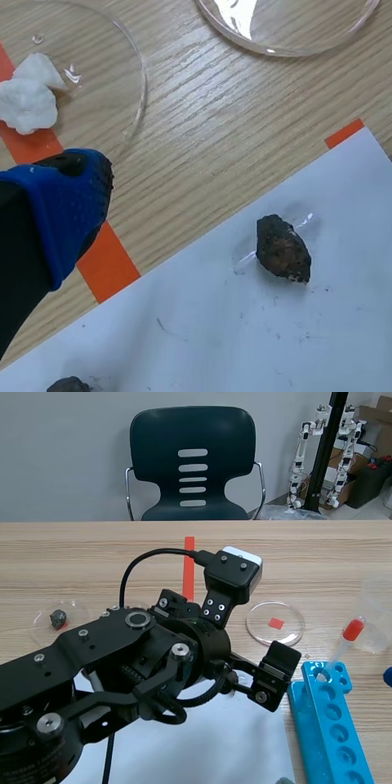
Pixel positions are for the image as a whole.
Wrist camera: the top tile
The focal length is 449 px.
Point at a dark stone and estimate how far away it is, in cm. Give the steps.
Pixel: (282, 247)
Edges: (282, 278), (284, 221)
Span in pixels = sqrt((284 - 282)**2 + (278 - 221)**2) = 57 px
Real span ~ 2.2 cm
Depth = focal length * real span / span in pixels = 449 * 2.2 / 57 = 17.3 cm
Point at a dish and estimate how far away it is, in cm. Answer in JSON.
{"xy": [118, 56], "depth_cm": 20.2}
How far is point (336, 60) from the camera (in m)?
0.205
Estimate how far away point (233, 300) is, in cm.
18.1
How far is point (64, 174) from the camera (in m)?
0.094
